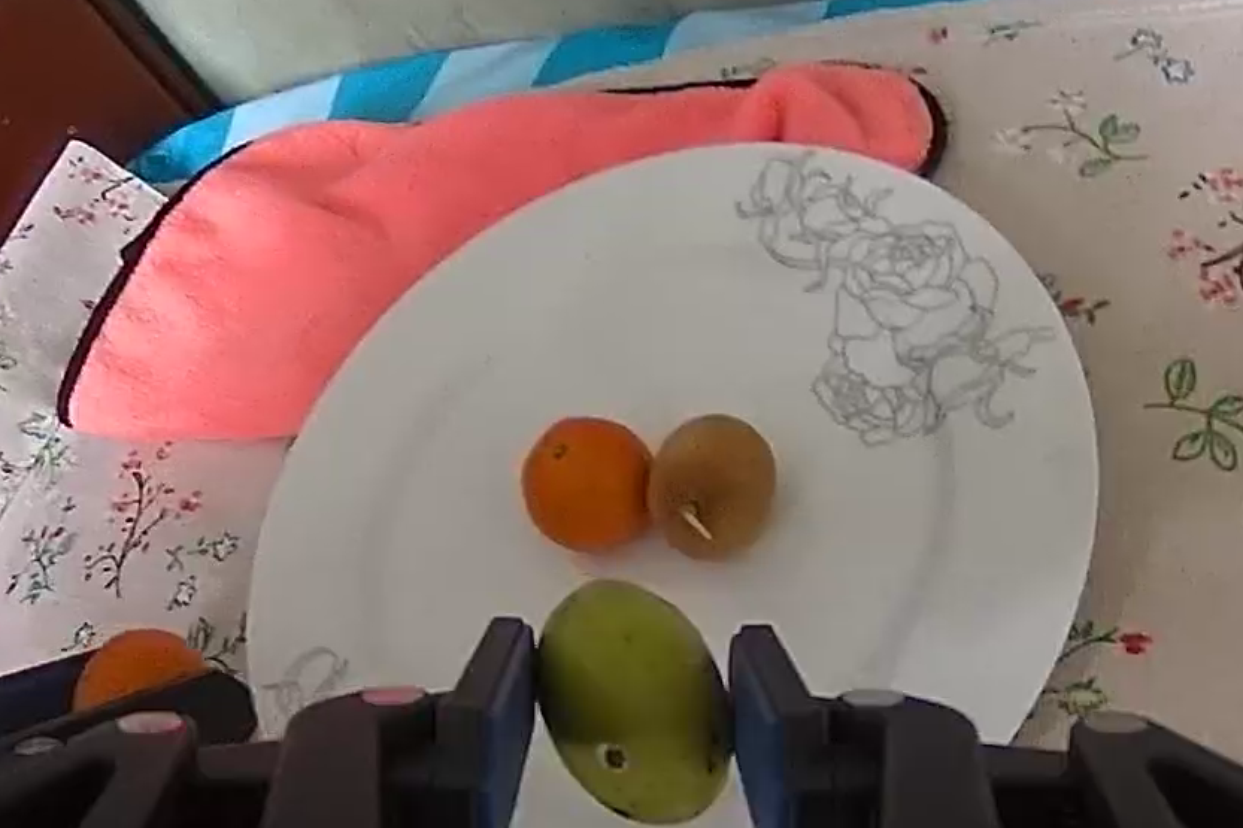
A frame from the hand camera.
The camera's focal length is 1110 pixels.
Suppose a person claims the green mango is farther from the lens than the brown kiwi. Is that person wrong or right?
wrong

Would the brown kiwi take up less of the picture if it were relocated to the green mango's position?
no

